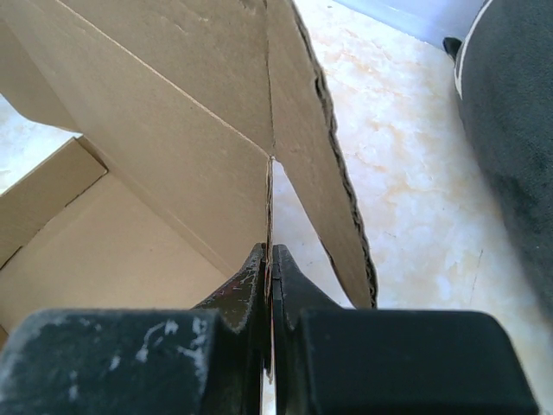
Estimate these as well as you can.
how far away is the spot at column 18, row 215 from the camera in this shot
Its depth is about 33.4 cm.

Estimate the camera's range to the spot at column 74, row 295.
Looks like 33.3 cm.

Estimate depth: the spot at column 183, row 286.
The camera is 33.5 cm from the spot at column 183, row 286.

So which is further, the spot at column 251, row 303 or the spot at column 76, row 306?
I think the spot at column 76, row 306.

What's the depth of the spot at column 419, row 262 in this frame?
The depth is 34.8 cm.

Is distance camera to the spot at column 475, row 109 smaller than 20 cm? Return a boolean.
False

